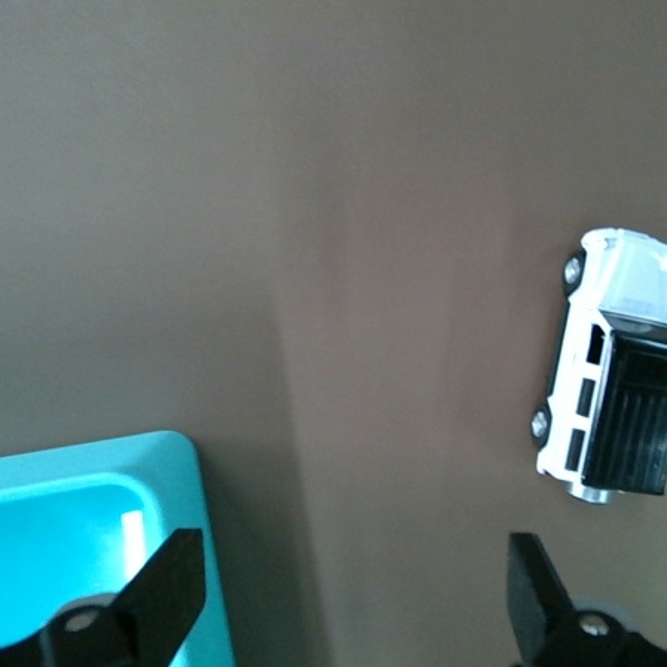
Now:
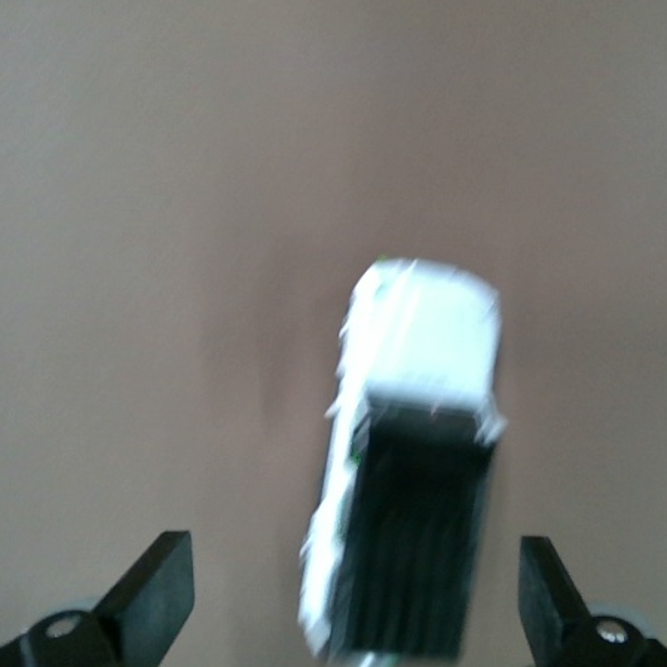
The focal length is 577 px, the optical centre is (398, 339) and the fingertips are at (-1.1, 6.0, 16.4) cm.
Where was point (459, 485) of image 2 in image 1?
out of view
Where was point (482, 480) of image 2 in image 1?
out of view
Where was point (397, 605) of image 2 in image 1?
[626, 456]
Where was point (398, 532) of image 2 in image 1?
[630, 407]
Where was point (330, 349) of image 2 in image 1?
[553, 286]
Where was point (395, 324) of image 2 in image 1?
[619, 269]
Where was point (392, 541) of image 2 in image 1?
[625, 413]
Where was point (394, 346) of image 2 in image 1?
[618, 284]
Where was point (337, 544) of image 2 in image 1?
[586, 413]
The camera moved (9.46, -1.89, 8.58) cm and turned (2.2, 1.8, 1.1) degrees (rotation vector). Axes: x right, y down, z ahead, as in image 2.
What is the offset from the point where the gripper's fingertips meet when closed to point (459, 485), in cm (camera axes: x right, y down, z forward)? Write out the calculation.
Match in image 1: out of view, so can't triangulate
Depth ≈ 17.0 cm
Right of the camera = (x - centre x) * depth / focal length = (459 - 398) * 17.0 / 577 = 1.8 cm
Down from the camera = (y - centre y) * depth / focal length = (485 - 339) * 17.0 / 577 = 4.3 cm
From the fingertips = (right, down, depth) - fingertips = (1.8, 4.3, 17.0) - (-1.1, 6.0, 16.4) = (2.9, -1.7, 0.6) cm
Is that point where the fingertips would close? maybe
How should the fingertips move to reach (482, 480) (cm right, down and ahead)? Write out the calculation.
Match in image 1: out of view, so can't triangulate
Depth ≈ 17.3 cm
Right of the camera = (x - centre x) * depth / focal length = (482 - 398) * 17.3 / 577 = 2.5 cm
Down from the camera = (y - centre y) * depth / focal length = (480 - 339) * 17.3 / 577 = 4.2 cm
From the fingertips = (right, down, depth) - fingertips = (2.5, 4.2, 17.3) - (-1.1, 6.0, 16.4) = (3.6, -1.8, 0.9) cm
Is that point where the fingertips would close? maybe
